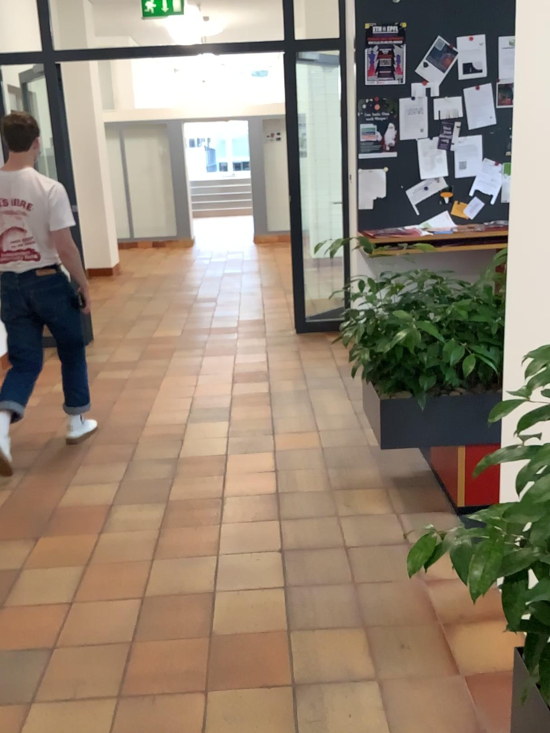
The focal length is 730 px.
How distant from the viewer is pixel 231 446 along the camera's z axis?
3.91m

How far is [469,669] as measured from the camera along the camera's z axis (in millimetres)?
2198

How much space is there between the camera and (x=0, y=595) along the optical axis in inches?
105

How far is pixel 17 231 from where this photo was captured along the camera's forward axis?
11.7ft

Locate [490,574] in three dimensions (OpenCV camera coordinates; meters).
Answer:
(0.34, 0.33, 1.15)

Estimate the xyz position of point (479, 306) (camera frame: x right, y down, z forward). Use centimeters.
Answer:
(81, -24, 285)

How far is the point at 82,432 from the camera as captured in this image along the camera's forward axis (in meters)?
4.07

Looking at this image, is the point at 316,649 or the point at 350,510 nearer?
the point at 316,649

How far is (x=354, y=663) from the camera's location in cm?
223

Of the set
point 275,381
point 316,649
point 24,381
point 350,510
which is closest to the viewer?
point 316,649

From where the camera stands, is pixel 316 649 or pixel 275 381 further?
pixel 275 381

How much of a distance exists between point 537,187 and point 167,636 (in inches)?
69.6

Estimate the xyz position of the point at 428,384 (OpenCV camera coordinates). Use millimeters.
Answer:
(601, 71, 2846)

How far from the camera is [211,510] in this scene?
321 cm

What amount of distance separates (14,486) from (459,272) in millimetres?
2325

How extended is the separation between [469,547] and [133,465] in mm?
2739

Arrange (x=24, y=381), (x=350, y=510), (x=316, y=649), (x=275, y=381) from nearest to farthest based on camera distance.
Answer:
(x=316, y=649) < (x=350, y=510) < (x=24, y=381) < (x=275, y=381)

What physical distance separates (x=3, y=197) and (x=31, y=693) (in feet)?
7.62

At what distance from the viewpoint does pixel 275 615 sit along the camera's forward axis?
8.10 ft

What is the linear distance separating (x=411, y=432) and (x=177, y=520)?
106 cm

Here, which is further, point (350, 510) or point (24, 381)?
point (24, 381)

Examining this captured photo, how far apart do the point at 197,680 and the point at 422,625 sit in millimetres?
732

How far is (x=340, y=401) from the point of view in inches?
178
